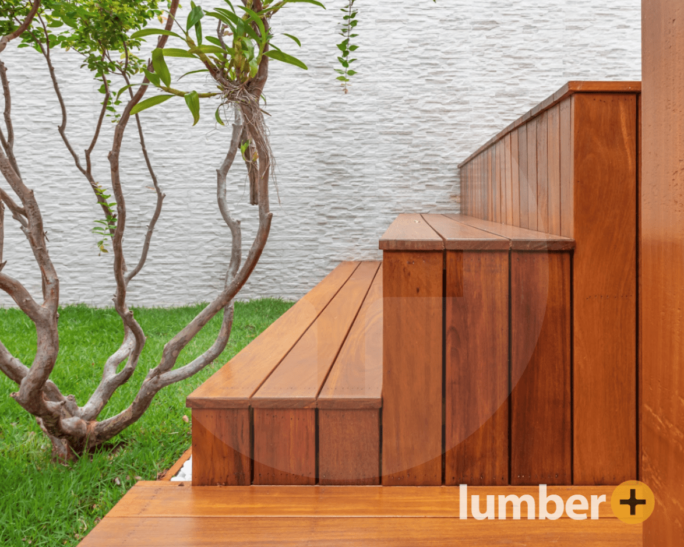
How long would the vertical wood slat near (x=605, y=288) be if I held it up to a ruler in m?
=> The longest side of the vertical wood slat near (x=605, y=288) is approximately 0.89 meters.
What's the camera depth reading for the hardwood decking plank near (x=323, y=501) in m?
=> The depth of the hardwood decking plank near (x=323, y=501) is 1.56 meters.
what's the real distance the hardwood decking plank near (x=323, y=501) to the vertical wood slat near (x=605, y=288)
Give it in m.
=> The estimated distance from the vertical wood slat near (x=605, y=288) to the hardwood decking plank near (x=323, y=501) is 0.80 meters.
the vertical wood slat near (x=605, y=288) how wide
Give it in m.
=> The span of the vertical wood slat near (x=605, y=288) from edge to edge is 0.14 meters.
